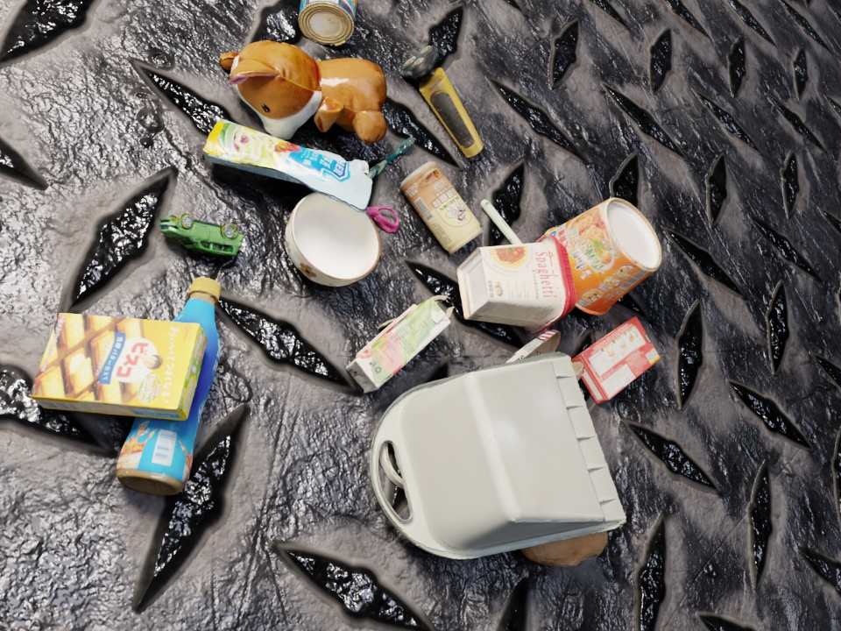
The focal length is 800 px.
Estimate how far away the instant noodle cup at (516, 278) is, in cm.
106.0
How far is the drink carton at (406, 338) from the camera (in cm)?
93.2
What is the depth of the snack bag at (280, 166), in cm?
92.8
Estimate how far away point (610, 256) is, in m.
1.107
